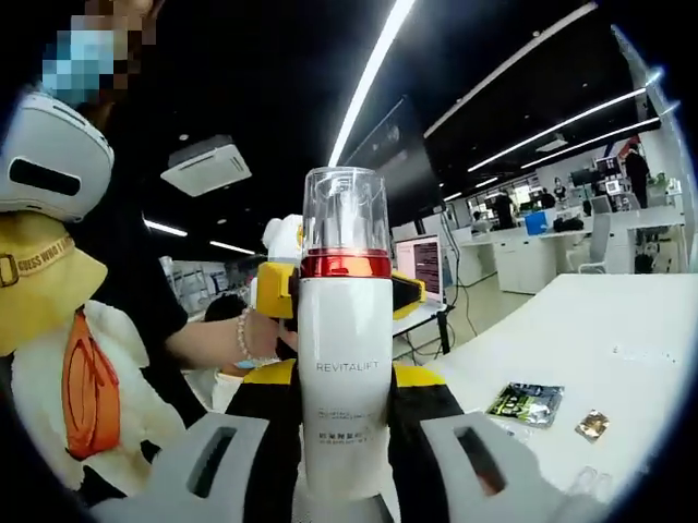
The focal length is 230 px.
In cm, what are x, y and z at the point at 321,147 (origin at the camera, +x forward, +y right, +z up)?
(300.9, -35.1, 164.8)

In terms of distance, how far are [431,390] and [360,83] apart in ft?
7.232

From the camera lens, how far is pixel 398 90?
84.83 inches

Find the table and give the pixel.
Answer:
(611,360)

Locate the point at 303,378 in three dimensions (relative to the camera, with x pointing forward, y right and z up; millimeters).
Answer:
(88, -18, -49)

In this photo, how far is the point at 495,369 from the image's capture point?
461 mm

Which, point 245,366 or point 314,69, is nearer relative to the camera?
point 245,366

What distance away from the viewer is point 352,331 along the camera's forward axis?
0.085 m

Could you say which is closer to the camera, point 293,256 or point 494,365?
point 293,256

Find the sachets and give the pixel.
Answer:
(526, 402)

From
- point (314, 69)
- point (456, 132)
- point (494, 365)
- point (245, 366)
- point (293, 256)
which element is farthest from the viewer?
point (456, 132)

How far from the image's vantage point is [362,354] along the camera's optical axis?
0.281 ft

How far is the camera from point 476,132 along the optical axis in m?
3.276

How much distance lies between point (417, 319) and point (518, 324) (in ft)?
1.248

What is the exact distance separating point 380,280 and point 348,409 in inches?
2.21

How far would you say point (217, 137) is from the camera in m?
1.943

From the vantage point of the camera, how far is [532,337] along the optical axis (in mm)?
503

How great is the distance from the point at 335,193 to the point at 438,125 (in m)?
3.832

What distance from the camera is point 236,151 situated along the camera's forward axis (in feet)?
6.858
